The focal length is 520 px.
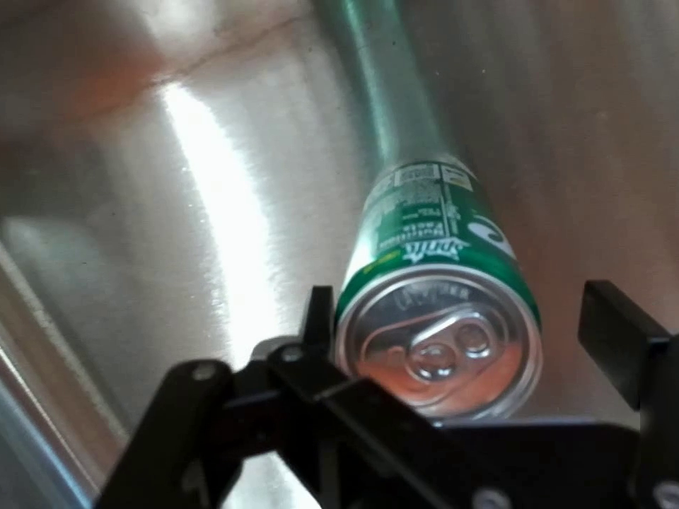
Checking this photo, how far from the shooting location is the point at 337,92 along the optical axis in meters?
0.203

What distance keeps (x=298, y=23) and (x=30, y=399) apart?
7.78 inches

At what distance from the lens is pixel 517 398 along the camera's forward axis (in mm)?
140

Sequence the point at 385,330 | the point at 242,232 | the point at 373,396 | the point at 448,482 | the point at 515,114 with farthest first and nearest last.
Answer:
1. the point at 242,232
2. the point at 515,114
3. the point at 385,330
4. the point at 373,396
5. the point at 448,482

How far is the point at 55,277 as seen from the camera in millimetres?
241

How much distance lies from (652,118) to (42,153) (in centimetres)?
24.5

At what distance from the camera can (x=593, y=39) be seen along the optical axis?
0.184 metres

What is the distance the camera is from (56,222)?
235 mm

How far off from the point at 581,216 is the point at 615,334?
0.265ft

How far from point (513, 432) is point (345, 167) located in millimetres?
140

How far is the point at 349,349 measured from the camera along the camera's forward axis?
140mm

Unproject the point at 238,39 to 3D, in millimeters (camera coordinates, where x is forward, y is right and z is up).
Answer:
(201, -39, 82)

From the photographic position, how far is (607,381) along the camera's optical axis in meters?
0.230

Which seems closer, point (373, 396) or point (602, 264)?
point (373, 396)

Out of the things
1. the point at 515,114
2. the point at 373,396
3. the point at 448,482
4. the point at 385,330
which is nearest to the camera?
the point at 448,482

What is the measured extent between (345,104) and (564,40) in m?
0.084

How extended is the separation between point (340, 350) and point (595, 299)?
0.251ft

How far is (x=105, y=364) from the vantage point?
0.829ft

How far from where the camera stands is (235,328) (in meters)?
0.245

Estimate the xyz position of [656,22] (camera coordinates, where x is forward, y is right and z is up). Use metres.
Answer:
(0.179, 0.112, 0.082)

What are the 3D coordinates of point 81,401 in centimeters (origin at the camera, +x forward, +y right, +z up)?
(24.8, -12.0, -6.9)
